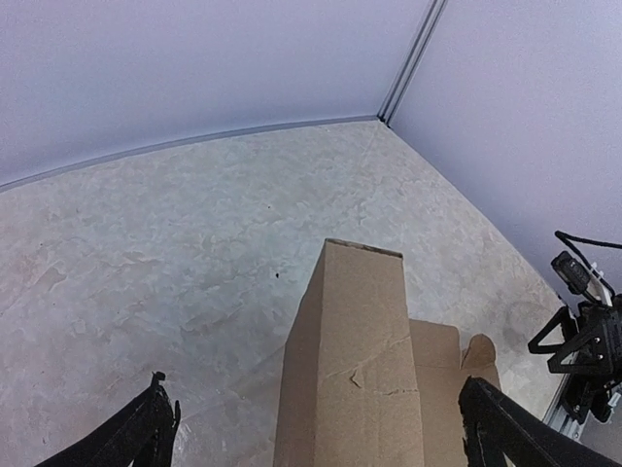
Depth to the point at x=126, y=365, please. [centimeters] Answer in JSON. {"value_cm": 30}
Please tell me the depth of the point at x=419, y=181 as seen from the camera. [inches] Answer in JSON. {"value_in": 27}
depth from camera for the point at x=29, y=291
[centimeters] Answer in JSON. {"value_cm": 30}
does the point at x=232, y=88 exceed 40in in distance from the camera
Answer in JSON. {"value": false}
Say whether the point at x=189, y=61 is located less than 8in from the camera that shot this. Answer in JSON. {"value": false}
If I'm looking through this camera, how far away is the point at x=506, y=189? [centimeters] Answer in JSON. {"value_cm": 71}
